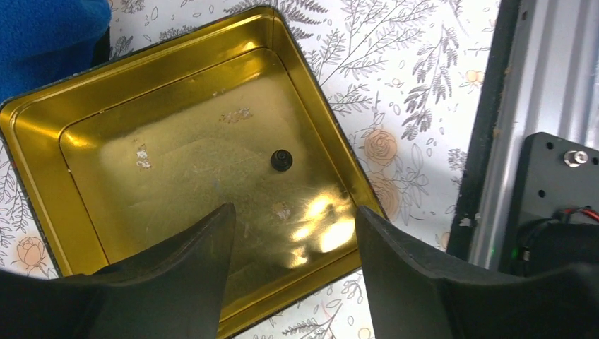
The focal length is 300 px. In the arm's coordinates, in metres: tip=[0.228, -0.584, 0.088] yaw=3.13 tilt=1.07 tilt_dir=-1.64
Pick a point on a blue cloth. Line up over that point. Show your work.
Blue cloth: pixel (53, 30)
Going straight down, the gripper lands at: (287, 217)
Error right in the image ~ -0.126 m
Error up in the image ~ 0.090 m
Image right, in the arm's axes = (cos(yaw), sin(yaw)) = (cos(3.13), sin(3.13)) = (-1.000, 0.012)
Image up, in the arm's axes = (-sin(yaw), cos(yaw)) = (-0.012, -1.000)
Move = error right * image right + error up * image up = -0.126 * (-1.000, 0.012) + 0.090 * (-0.012, -1.000) = (0.125, -0.092) m
Goal = tip + move = (0.228, -0.584) + (0.125, -0.092) = (0.353, -0.676) m
Length of the move = sqrt(0.125**2 + (-0.092)**2) = 0.155 m
Lined up to begin with (within 0.02 m)? 0.155 >= 0.02, so no
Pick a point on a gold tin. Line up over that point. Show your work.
Gold tin: pixel (144, 140)
Going straight down, the gripper lands at: (287, 217)
Error right in the image ~ -0.103 m
Error up in the image ~ 0.052 m
Image right, in the arm's axes = (cos(yaw), sin(yaw)) = (cos(3.13), sin(3.13)) = (-1.000, 0.012)
Image up, in the arm's axes = (-sin(yaw), cos(yaw)) = (-0.012, -1.000)
Move = error right * image right + error up * image up = -0.103 * (-1.000, 0.012) + 0.052 * (-0.012, -1.000) = (0.102, -0.053) m
Goal = tip + move = (0.228, -0.584) + (0.102, -0.053) = (0.330, -0.637) m
Length of the move = sqrt(0.102**2 + (-0.053)**2) = 0.115 m
Lined up to begin with (within 0.02 m)? 0.115 >= 0.02, so no
